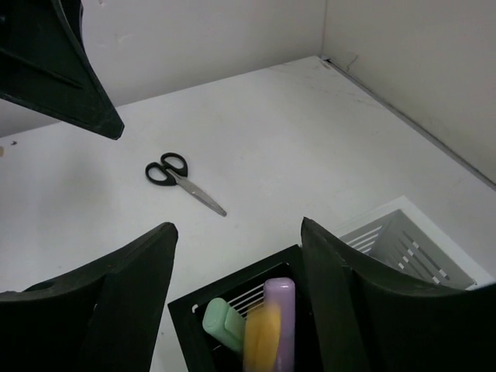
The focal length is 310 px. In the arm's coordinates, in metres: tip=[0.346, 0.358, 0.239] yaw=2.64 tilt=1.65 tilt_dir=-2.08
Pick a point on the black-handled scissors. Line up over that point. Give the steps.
Black-handled scissors: at (174, 174)
Going straight down, the gripper lands at: (244, 313)
Error right in the image ≈ -0.110 m
Error up in the image ≈ 0.255 m
Image right, in the arm's axes = (cos(yaw), sin(yaw)) = (cos(2.64), sin(2.64)) = (-0.877, 0.481)
Image up, in the arm's axes = (-sin(yaw), cos(yaw)) = (-0.481, -0.877)
Move = error right × image right + error up × image up = -0.110 × (-0.877, 0.481) + 0.255 × (-0.481, -0.877) = (-0.026, -0.277) m
Goal = tip + move = (0.346, 0.358) + (-0.026, -0.277) = (0.320, 0.081) m
Length of the move = √((-0.026)² + (-0.277)²) = 0.278 m
Lined up before the move (within 0.02 m)? 0.278 ≥ 0.02, so no
